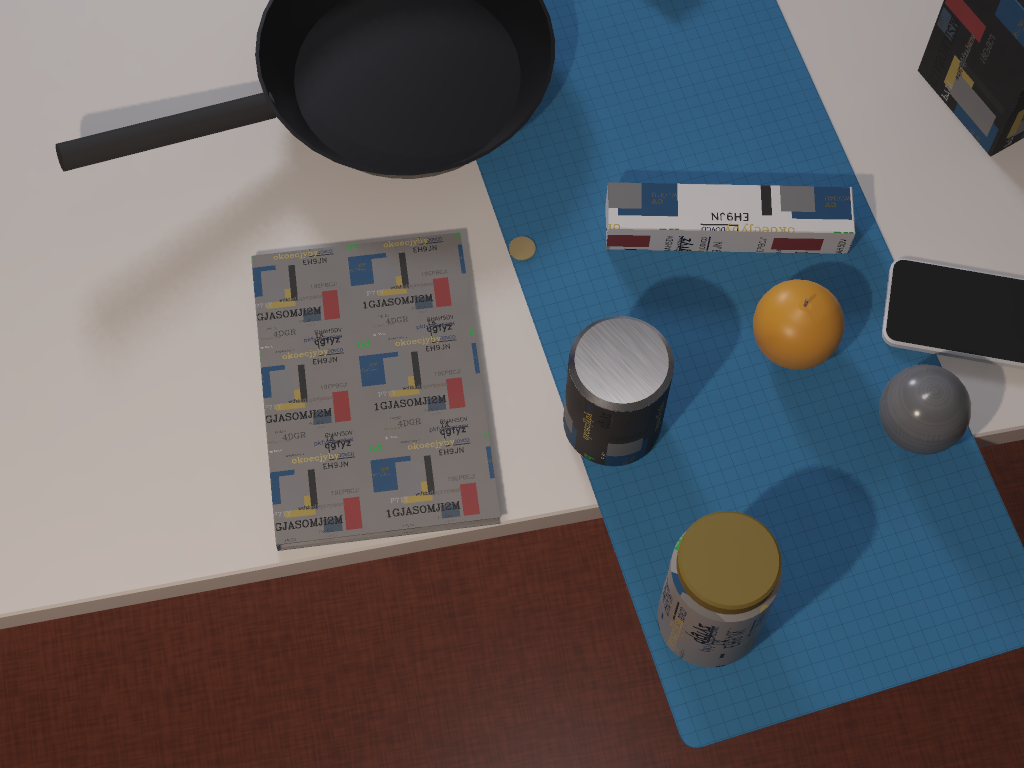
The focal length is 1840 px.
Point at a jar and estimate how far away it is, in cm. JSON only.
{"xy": [719, 588], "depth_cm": 119.1}
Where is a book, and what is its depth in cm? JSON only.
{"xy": [372, 392], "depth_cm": 138.0}
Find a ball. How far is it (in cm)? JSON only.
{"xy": [925, 409], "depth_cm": 132.3}
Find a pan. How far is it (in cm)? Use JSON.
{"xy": [375, 84], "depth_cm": 150.4}
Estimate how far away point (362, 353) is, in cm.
139.3
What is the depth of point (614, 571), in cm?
198.0
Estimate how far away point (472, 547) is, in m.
1.990
